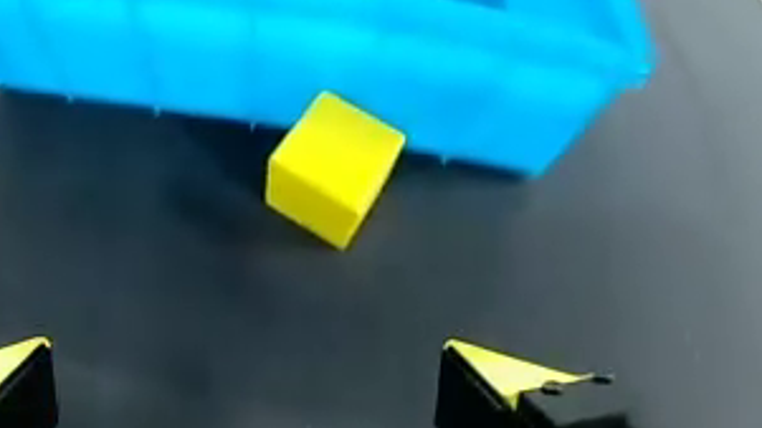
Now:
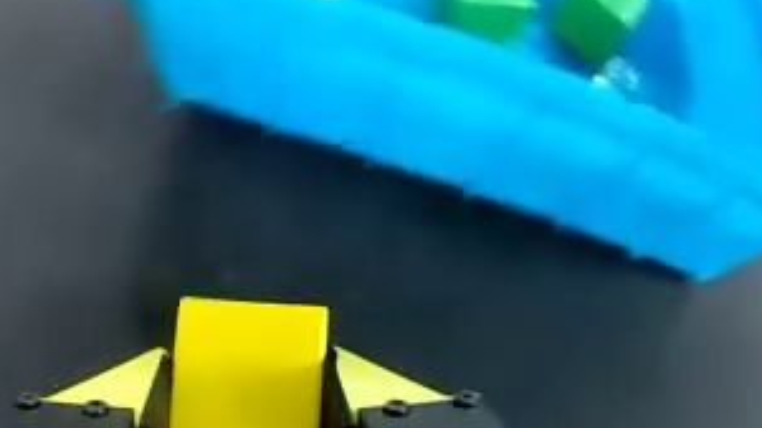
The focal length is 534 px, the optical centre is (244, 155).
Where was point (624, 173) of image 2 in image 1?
[384, 63]
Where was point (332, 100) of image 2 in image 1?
[103, 53]
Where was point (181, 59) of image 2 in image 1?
out of view
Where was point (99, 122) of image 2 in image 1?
out of view
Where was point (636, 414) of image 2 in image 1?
[490, 318]
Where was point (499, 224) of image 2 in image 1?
hidden
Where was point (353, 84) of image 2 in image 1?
[110, 32]
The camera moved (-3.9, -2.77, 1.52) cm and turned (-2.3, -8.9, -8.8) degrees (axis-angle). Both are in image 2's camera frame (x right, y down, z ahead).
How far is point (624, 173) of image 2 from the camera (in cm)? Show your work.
Match in image 1: (384, 63)
Lens distortion: too large to triangulate
Depth ≈ 11.8 cm
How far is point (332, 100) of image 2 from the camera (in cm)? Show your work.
Match in image 1: (103, 53)
Lens distortion: small
Without the rotation = (103, 53) rotated by (2.3, 8.9, 8.8) degrees = (206, 20)
Shift in x = 206 − 332 = -126 px
Pixels from centre = 206 − 244 = -38 px
Depth = (focal length × move right − pixels from centre × move ahead) / shift = (534 × (-3.9) − (-38) × 1.52) / (-126) = (-2082.6 − (-57.76)) / (-126) = -2024.84 / (-126) = 16.1 cm
